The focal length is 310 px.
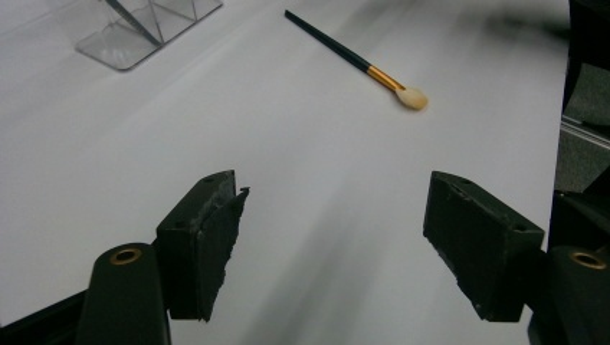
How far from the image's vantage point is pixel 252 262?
0.558 ft

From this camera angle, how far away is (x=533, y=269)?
0.227 feet

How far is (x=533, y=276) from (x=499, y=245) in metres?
0.010

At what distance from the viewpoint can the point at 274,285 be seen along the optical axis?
16.4 centimetres

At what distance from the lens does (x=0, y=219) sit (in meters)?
0.172

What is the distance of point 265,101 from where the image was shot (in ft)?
0.772

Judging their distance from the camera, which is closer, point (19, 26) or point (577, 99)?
point (19, 26)

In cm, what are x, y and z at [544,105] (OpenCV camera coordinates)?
(20.0, -5.6, 25.9)

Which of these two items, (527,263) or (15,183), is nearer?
(527,263)

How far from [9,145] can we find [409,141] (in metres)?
0.265

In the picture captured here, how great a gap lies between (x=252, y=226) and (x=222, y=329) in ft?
0.182

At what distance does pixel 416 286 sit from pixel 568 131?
4.406 ft

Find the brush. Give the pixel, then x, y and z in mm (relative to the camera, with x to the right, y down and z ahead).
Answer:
[356, 61], at (43, -94, 262)

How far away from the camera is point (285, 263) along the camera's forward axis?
171 mm

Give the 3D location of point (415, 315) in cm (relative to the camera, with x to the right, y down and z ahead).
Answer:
(5.7, 7.4, 16.2)

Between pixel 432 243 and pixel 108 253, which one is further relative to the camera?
pixel 432 243

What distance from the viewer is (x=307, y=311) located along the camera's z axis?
15.9 cm

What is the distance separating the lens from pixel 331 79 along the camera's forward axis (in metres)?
0.254
